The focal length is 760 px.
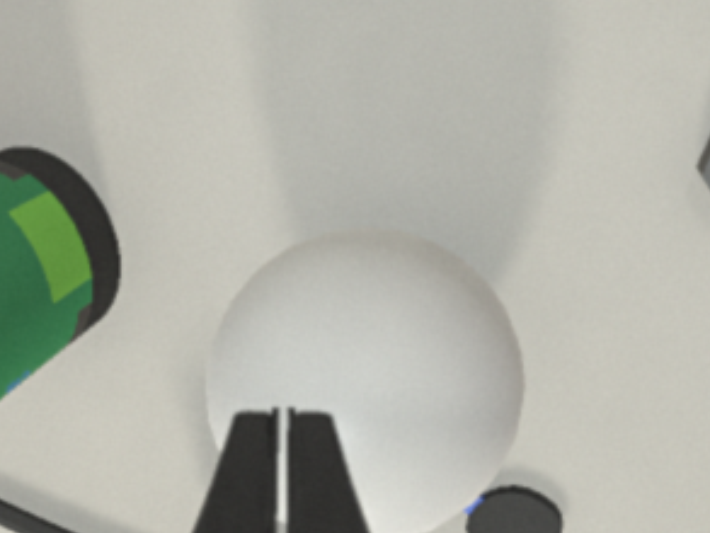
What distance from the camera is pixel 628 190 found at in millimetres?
159

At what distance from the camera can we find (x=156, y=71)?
18.0 cm

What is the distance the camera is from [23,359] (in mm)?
171

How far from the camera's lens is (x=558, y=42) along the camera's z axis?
0.15m

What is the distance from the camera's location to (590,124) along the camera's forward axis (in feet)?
0.51

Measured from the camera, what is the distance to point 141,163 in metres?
0.19

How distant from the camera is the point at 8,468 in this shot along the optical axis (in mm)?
264

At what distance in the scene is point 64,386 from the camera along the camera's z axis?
9.24 inches
